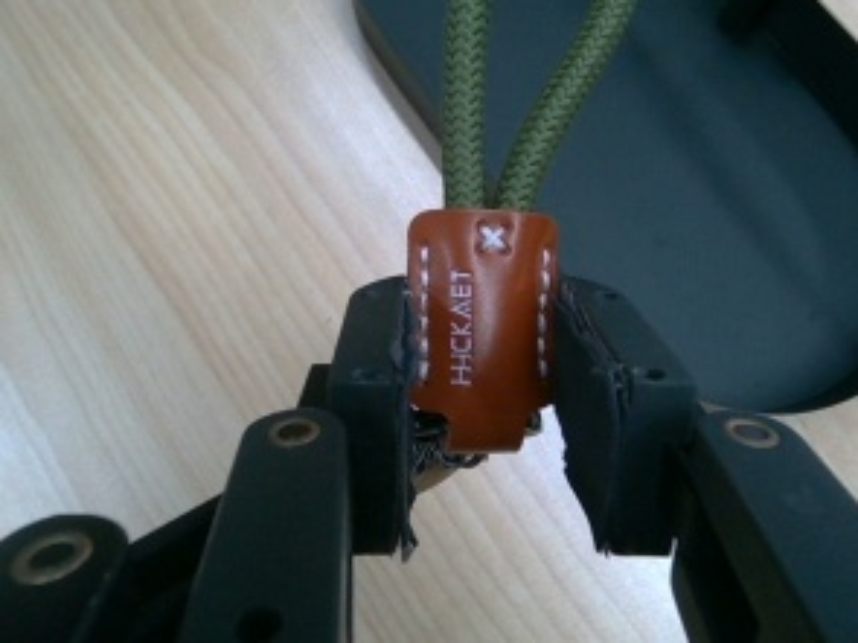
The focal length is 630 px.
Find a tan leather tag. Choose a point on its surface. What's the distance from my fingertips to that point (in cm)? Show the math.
Where the fingertips would meet: at (479, 330), depth: about 11.2 cm
Tan leather tag: at (484, 254), depth: about 8.5 cm
Ahead = object depth - fingertip depth = 8.5 - 11.2 = -2.7 cm
Right of the fingertips: about -0.2 cm
Down from the fingertips: about -1.2 cm
Distance = sqrt(ahead^2 + right^2 + down^2) = sqrt((-2.7)^2 + (-0.2)^2 + (-1.2)^2) = 3.0 cm
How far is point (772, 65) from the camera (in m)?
0.277
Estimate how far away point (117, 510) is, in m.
0.235
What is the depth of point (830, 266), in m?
0.256
